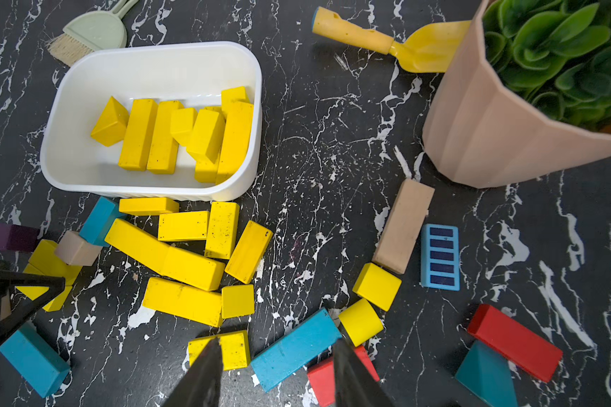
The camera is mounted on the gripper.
**Question:** Starting from the middle of the photo, should the arm slide left or right to touch the white tray at (155,55)?
**Answer:** left

**Question:** Which side of the image has the white tray at (155,55) in it, left or right?
**Answer:** left

